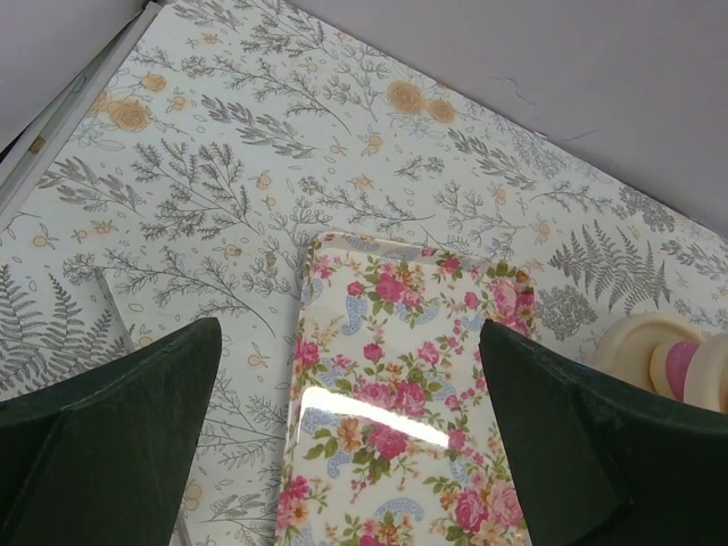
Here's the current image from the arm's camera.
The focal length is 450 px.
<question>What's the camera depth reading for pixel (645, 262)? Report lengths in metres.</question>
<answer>0.485 metres</answer>
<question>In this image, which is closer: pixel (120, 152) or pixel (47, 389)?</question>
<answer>Pixel (47, 389)</answer>
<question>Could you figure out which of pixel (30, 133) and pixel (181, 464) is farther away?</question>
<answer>Pixel (30, 133)</answer>
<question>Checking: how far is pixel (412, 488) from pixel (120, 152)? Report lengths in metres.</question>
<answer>0.352 metres</answer>
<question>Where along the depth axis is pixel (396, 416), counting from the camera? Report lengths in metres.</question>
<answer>0.356 metres</answer>
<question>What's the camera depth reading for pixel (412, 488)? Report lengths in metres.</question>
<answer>0.344 metres</answer>
